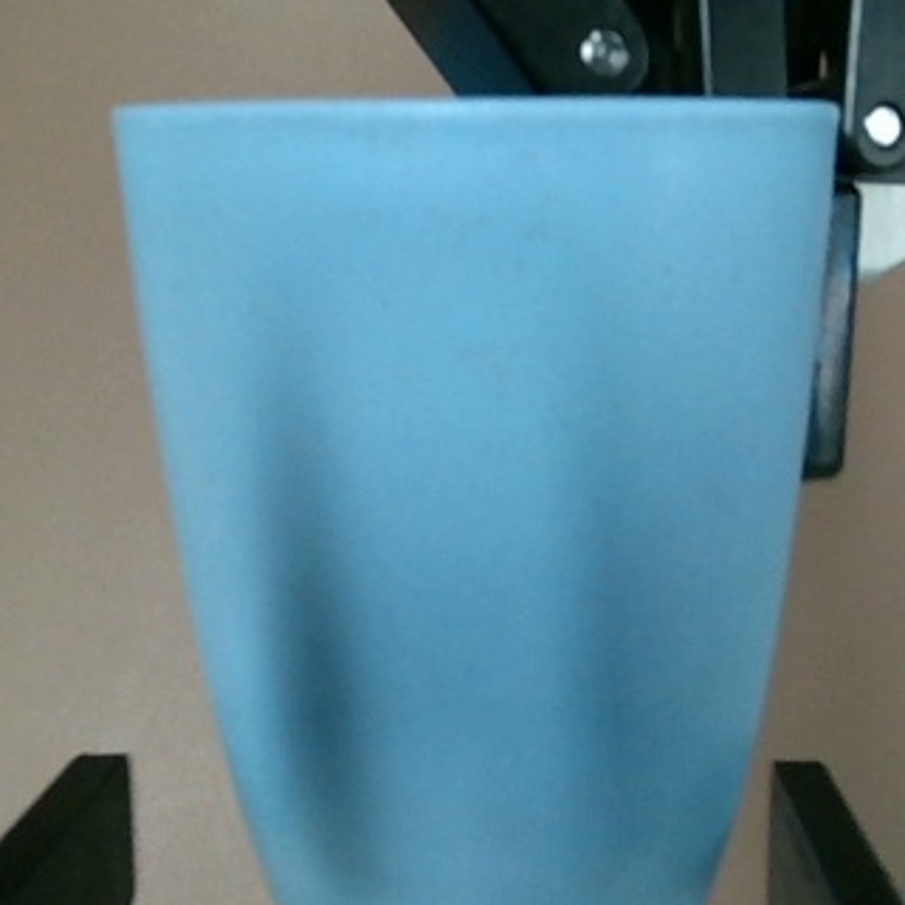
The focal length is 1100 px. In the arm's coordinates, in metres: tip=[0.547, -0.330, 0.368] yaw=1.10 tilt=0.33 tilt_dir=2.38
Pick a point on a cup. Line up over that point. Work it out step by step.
Cup: pixel (463, 528)
Spot straight below the gripper: (456, 780)
Offset right in the picture ≈ -0.002 m
Offset up in the picture ≈ 0.032 m
Picture right, in the arm's axes = (cos(yaw), sin(yaw)) = (cos(1.10), sin(1.10)) = (0.454, 0.891)
Picture up, in the arm's axes = (-sin(yaw), cos(yaw)) = (-0.891, 0.454)
Move = offset right × picture right + offset up × picture up = -0.002 × (0.454, 0.891) + 0.032 × (-0.891, 0.454) = (-0.029, 0.013) m
Goal = tip + move = (0.547, -0.330) + (-0.029, 0.013) = (0.518, -0.317) m
Length of the move = √((-0.029)² + 0.013²) = 0.032 m
Lined up to begin with (within 0.02 m)? 0.032 ≥ 0.02, so no
